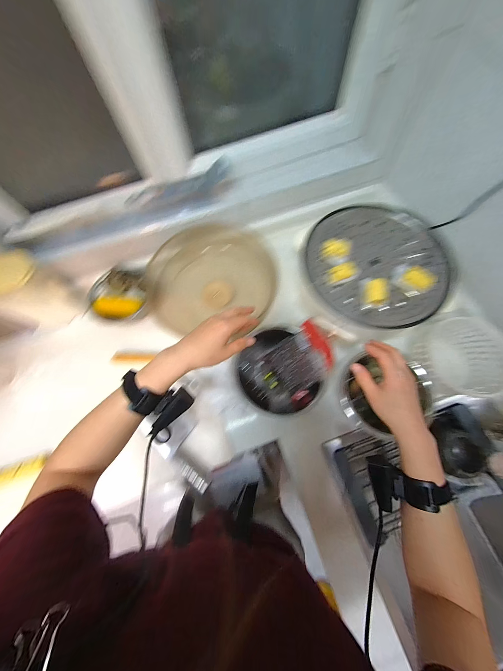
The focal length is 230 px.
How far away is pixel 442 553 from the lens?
0.941ft

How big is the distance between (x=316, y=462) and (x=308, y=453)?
27mm

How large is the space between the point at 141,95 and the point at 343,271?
546mm

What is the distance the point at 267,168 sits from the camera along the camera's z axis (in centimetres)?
68.9

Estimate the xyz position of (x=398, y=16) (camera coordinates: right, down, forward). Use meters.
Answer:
(0.312, -0.680, 0.496)

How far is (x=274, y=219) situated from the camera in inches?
31.42

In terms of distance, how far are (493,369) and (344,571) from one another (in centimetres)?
56.8

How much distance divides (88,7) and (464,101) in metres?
0.730

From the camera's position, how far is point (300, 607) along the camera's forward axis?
25.7 centimetres

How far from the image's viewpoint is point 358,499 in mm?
528

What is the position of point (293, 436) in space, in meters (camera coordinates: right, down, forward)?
(0.105, 0.254, 0.585)

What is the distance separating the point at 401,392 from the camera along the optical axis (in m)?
0.339

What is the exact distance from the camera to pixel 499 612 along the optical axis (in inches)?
24.53

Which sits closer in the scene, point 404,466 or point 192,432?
point 404,466

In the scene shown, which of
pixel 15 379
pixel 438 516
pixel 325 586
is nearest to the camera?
pixel 438 516

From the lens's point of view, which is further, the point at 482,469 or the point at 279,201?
the point at 279,201

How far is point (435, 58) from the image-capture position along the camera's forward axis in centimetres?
51.3

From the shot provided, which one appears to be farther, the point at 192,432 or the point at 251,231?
the point at 251,231

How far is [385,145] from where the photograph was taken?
2.172ft

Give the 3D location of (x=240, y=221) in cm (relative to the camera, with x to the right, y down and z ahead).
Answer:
(-3.7, -37.0, 75.8)

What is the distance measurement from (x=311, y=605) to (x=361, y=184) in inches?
38.21

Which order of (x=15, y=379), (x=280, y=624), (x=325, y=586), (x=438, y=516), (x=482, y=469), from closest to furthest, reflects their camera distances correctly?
(x=280, y=624) < (x=438, y=516) < (x=325, y=586) < (x=482, y=469) < (x=15, y=379)

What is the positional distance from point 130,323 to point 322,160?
75.2 centimetres
